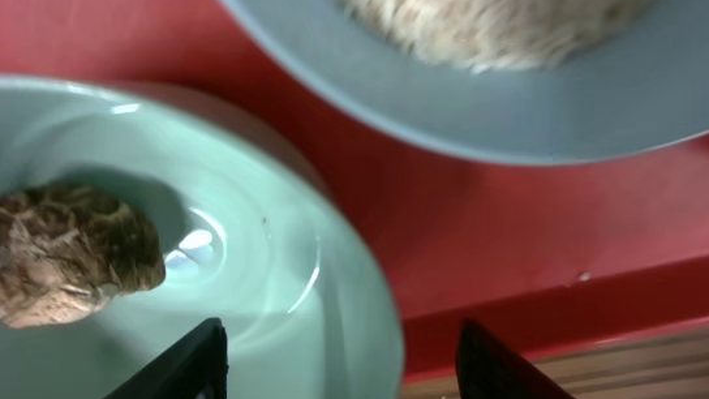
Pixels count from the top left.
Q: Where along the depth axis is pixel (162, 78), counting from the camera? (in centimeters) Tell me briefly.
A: 10.0 centimetres or so.
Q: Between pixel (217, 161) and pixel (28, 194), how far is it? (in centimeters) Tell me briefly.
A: Close to 4.3 centimetres.
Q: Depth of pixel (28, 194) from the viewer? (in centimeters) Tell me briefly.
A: The camera is 9.5 centimetres from pixel (28, 194).
